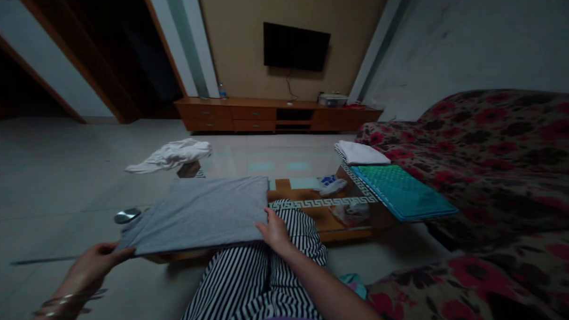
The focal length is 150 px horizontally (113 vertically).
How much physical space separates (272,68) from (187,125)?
4.491 feet

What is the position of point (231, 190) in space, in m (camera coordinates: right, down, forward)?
(-0.186, 0.145, 0.532)

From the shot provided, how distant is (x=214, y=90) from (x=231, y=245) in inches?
83.63

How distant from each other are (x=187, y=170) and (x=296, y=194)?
61.4 centimetres

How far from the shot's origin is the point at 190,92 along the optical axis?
183.6cm

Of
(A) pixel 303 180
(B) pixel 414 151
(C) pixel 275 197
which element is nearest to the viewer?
(A) pixel 303 180

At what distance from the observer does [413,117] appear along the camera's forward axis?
1.715 metres

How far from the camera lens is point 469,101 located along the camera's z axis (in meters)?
0.985

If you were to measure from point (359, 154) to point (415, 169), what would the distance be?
0.429 m

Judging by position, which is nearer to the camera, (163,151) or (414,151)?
(163,151)

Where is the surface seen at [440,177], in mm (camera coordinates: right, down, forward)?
(868, 128, 759)

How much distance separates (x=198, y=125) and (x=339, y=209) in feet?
6.461

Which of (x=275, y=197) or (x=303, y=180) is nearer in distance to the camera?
(x=303, y=180)

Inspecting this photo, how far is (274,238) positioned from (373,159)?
26.06 inches

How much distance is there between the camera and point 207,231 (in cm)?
39.0

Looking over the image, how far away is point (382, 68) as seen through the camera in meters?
1.848

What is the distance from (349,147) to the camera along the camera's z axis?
82.6 centimetres

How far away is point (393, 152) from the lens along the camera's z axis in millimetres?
995

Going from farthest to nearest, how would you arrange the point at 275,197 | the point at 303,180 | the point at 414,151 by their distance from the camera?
the point at 414,151
the point at 275,197
the point at 303,180

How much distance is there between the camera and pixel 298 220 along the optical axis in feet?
1.535

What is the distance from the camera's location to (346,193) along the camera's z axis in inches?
39.03

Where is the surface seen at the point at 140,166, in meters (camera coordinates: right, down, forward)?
(-0.563, 0.033, 0.611)
